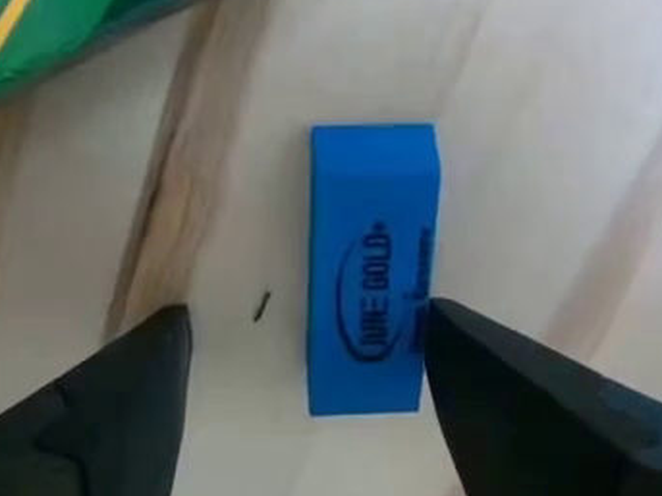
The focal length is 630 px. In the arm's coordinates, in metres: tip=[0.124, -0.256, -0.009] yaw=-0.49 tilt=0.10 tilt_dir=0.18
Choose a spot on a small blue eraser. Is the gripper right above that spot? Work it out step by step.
Small blue eraser: at (373, 269)
Going straight down, the gripper lands at: (303, 329)
Offset right in the picture ≈ 0.011 m
Offset up in the picture ≈ 0.011 m
Picture right, in the arm's axes = (cos(yaw), sin(yaw)) = (cos(-0.49), sin(-0.49)) = (0.882, -0.471)
Picture up, in the arm's axes = (-sin(yaw), cos(yaw)) = (0.471, 0.882)
Move = offset right * picture right + offset up * picture up = 0.011 * (0.882, -0.471) + 0.011 * (0.471, 0.882) = (0.015, 0.005) m
Goal = tip + move = (0.124, -0.256) + (0.015, 0.005) = (0.139, -0.251) m
Distance to move = sqrt(0.015^2 + 0.005^2) = 0.016 m
Lined up (within 0.02 m)? 0.016 < 0.02, so yes
